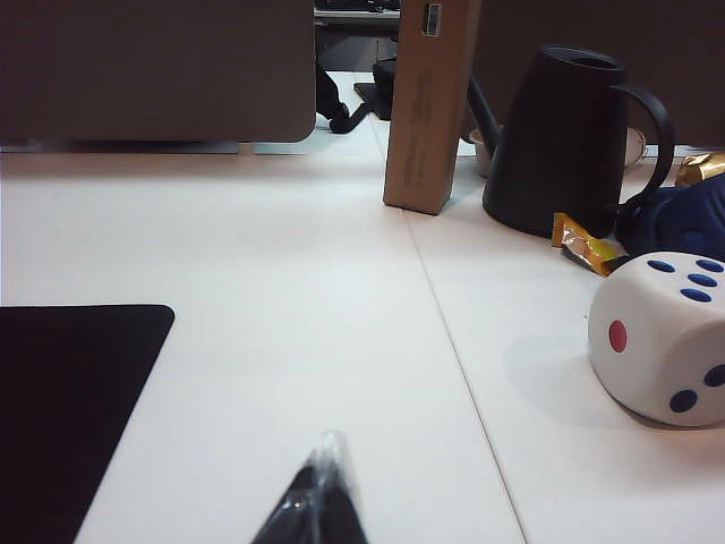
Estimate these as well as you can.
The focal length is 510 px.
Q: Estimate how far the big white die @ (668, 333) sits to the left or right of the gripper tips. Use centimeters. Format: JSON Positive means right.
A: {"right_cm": 16.7}
